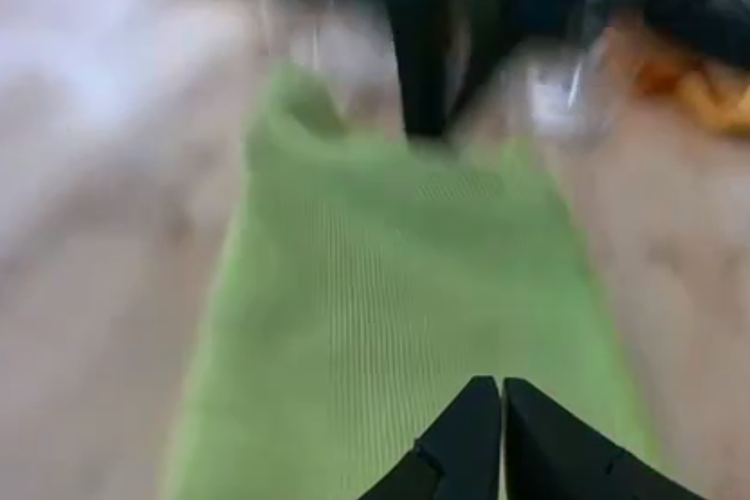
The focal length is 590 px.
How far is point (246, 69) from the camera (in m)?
0.386
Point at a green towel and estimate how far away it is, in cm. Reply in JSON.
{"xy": [402, 284], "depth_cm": 24.9}
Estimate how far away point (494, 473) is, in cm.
6.9
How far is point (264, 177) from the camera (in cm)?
28.5
